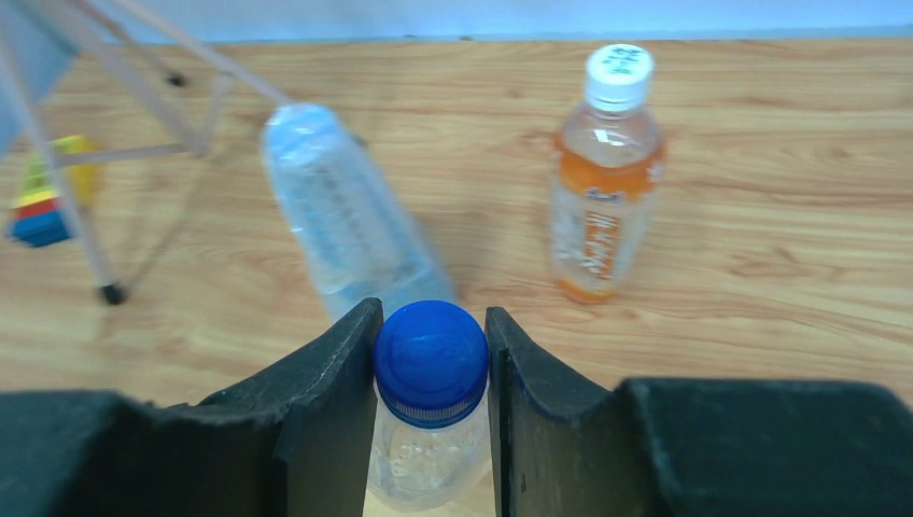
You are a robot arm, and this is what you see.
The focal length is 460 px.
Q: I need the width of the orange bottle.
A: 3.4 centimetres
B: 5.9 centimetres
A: B
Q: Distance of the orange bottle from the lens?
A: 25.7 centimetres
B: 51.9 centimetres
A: A
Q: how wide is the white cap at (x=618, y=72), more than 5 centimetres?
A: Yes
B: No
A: B
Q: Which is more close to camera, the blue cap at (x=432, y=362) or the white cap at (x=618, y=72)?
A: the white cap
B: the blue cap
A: B
